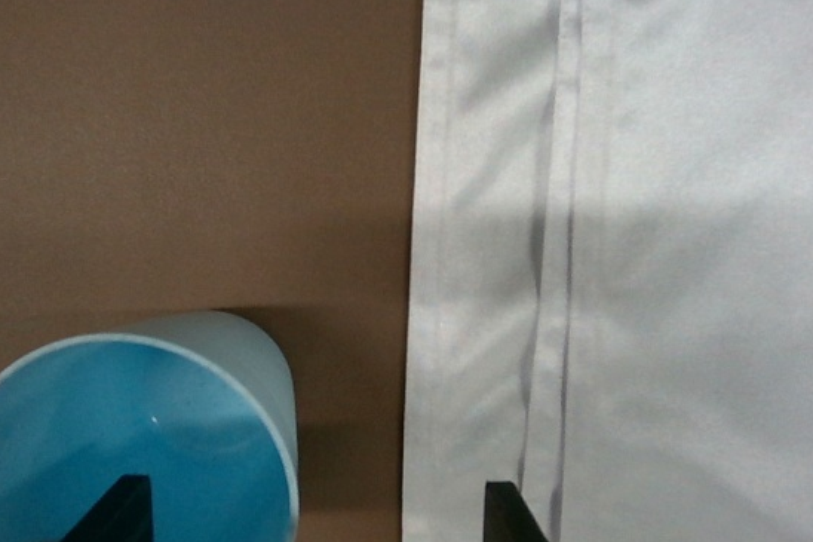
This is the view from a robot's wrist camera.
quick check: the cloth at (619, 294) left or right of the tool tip right
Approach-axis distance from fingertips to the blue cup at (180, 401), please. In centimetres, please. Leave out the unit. 4.2
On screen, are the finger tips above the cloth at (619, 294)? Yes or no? no
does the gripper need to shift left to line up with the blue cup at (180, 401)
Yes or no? yes
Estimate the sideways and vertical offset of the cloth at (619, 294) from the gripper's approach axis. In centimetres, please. right 10.2, up 5.7
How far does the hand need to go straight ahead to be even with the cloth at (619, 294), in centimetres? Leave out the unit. 3.9
